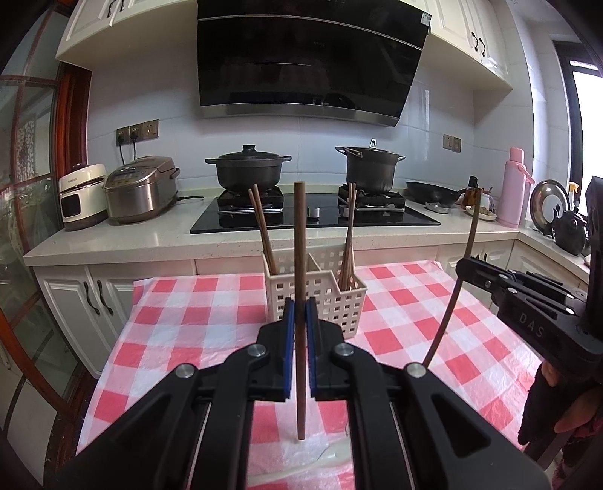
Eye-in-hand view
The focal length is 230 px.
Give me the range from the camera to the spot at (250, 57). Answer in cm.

roughly 64.4 cm

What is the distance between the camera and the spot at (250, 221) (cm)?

roughly 65.6 cm

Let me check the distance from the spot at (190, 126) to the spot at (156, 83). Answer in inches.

roughly 12.7 in

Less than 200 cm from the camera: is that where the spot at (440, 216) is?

yes

